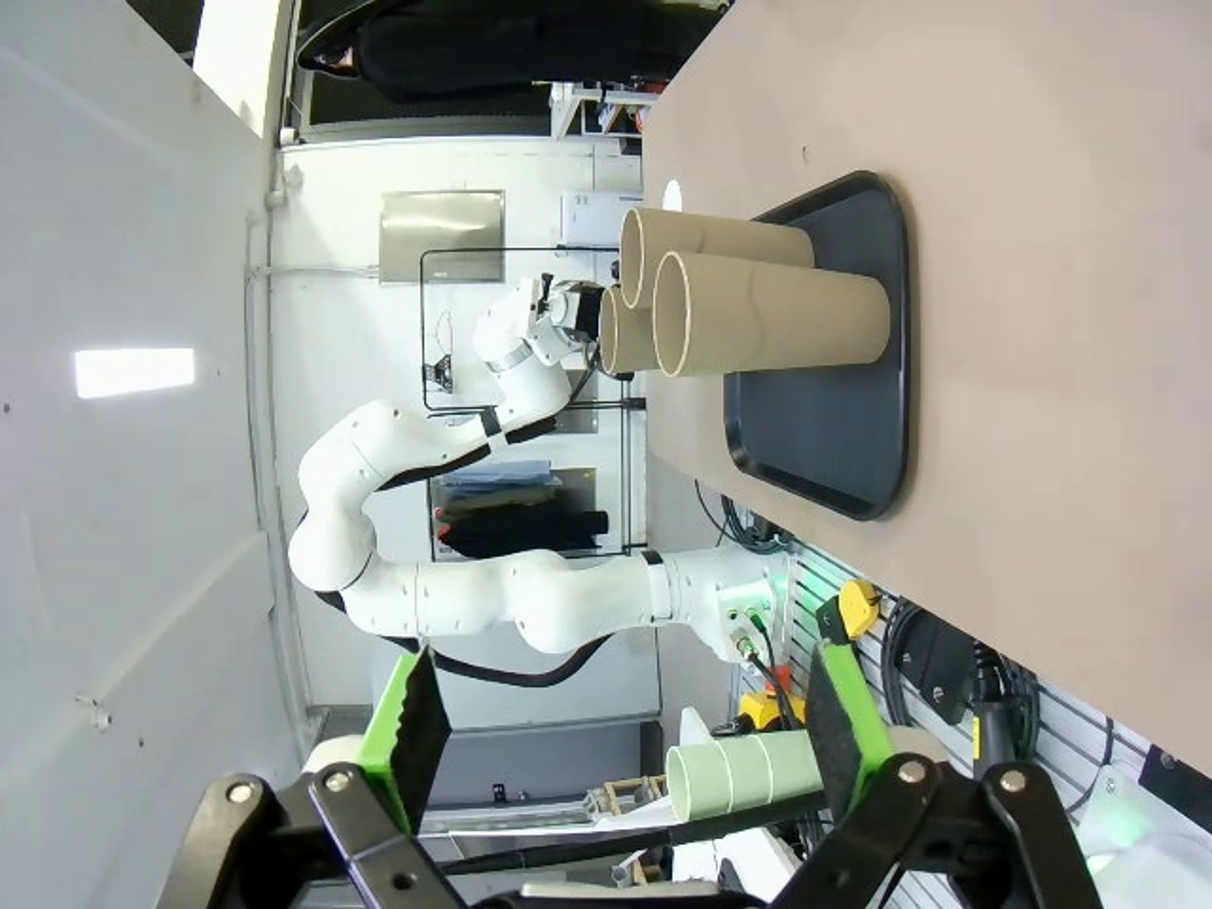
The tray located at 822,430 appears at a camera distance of 57.2 centimetres.
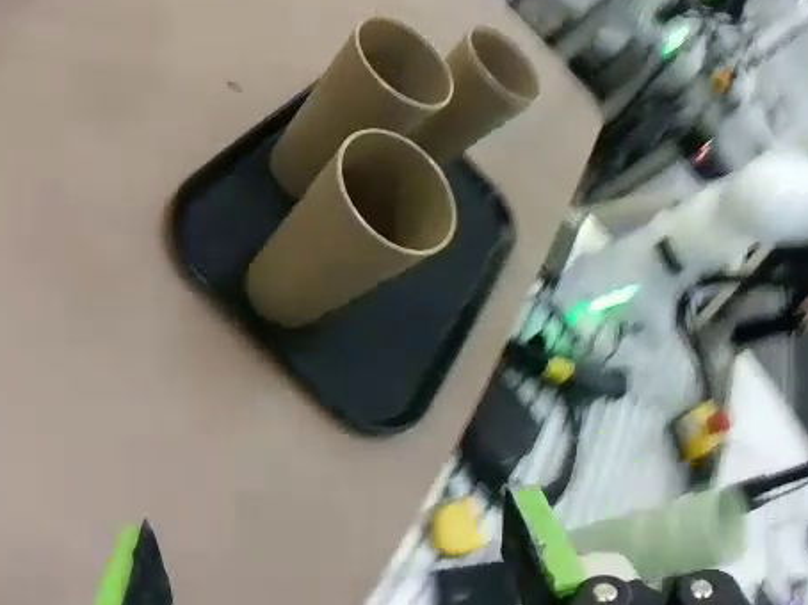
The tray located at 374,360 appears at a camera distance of 52.1 centimetres.
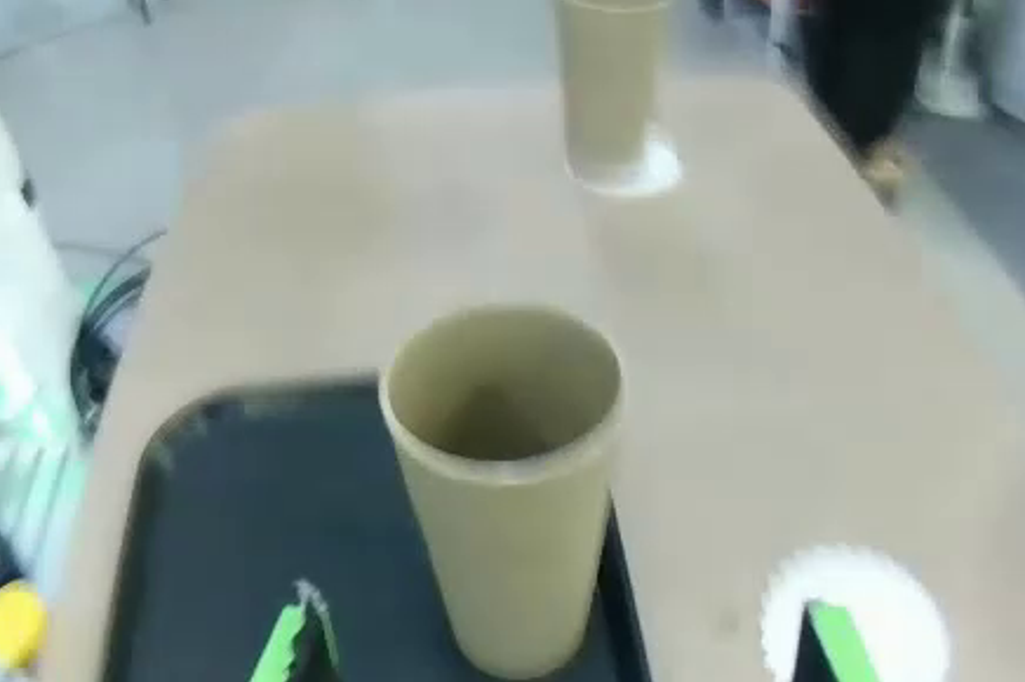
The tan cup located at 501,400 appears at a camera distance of 34.0 centimetres.
